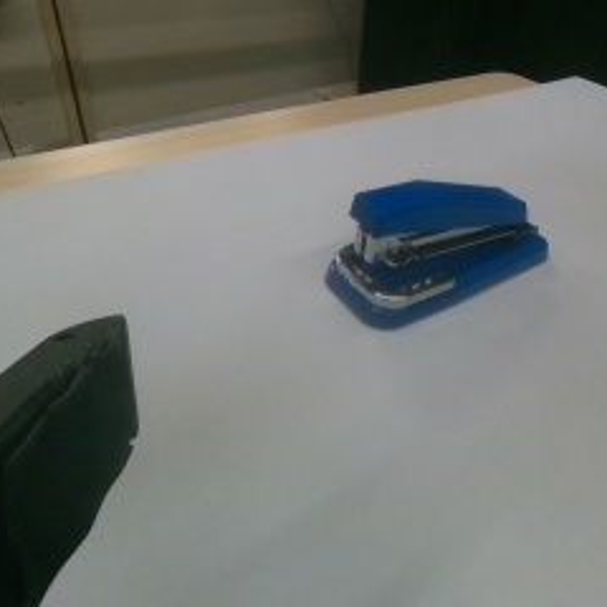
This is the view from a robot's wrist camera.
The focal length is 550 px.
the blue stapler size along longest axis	4.5 in
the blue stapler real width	2.7 in
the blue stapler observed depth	11.6 in
